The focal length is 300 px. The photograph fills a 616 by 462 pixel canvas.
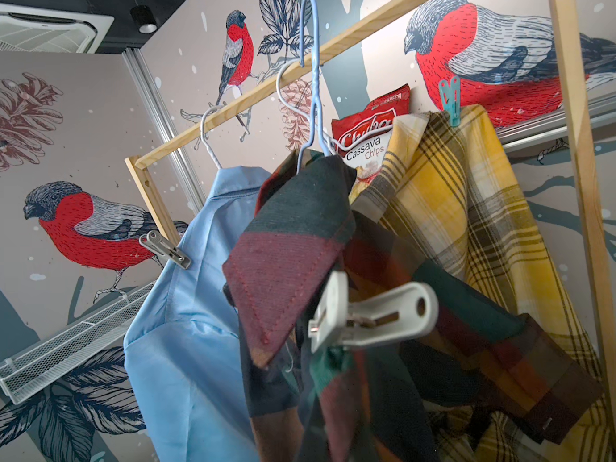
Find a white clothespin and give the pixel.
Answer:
(372, 316)

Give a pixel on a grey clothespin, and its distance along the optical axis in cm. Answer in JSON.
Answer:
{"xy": [166, 249], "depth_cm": 38.4}

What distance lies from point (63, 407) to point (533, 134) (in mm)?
1028

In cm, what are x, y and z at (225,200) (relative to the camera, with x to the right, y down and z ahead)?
(-11.4, -4.1, 43.6)

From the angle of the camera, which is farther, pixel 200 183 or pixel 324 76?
pixel 200 183

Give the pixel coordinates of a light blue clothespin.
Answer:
(450, 97)

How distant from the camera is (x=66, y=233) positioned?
0.747m

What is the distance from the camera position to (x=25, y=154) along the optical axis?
2.344 ft

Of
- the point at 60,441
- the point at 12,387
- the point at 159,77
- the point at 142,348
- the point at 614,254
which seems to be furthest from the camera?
the point at 159,77

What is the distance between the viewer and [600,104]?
412 mm

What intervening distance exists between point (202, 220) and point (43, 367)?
1.614 feet

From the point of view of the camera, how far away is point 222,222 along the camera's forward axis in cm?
43.0

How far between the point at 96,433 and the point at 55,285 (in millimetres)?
324

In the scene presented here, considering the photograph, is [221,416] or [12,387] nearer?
[221,416]

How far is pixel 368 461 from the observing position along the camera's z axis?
0.207ft

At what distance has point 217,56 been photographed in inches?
30.41

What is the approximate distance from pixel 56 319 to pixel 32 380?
14.1 cm

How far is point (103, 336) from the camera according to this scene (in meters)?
0.685

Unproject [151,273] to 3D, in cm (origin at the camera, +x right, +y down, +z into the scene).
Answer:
(-42.5, 10.8, 87.0)

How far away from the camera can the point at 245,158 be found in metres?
0.855
